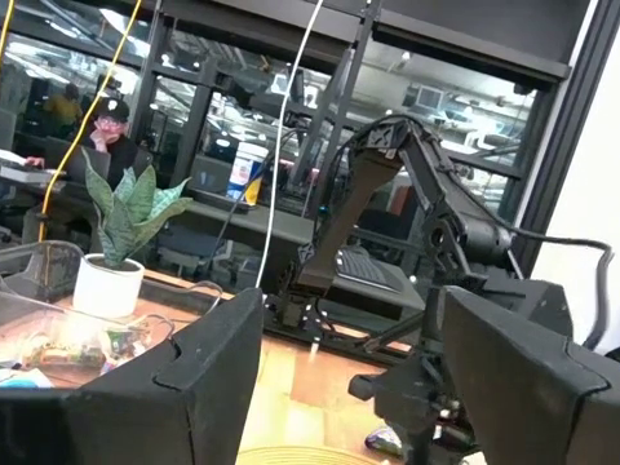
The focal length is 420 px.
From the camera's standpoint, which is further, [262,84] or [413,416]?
[262,84]

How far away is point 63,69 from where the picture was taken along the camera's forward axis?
343.8cm

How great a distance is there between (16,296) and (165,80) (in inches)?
131.45

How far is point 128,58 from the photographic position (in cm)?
339.2

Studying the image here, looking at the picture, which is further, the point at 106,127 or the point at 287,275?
the point at 106,127

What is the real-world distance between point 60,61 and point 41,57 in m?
0.16

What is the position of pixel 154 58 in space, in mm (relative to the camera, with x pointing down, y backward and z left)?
(-1411, -3368, 1267)

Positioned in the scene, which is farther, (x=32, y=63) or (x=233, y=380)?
(x=32, y=63)

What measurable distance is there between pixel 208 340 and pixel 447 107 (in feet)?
12.19

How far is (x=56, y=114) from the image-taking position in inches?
135.79

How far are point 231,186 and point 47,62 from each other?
9.972 ft

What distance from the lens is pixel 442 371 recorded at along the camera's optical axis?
1.236 feet

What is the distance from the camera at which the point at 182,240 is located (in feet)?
3.81

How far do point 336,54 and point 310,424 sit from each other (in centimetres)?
292.7

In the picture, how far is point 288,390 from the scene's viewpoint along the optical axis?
580mm

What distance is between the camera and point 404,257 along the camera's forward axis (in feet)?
11.61

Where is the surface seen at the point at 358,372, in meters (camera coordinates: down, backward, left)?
(0.240, -0.713, -0.082)

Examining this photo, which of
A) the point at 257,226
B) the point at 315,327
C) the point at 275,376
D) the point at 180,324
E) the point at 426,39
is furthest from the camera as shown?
the point at 426,39

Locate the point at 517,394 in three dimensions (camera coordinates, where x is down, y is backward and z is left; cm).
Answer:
(2.7, -7.0, -3.5)

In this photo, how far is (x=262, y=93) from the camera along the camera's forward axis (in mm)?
1204

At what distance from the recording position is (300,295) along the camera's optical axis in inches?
30.34

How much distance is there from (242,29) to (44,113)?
1.86 metres

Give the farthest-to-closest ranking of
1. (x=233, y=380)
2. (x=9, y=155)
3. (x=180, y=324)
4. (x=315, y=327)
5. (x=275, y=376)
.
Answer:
(x=9, y=155) > (x=315, y=327) > (x=180, y=324) > (x=275, y=376) > (x=233, y=380)
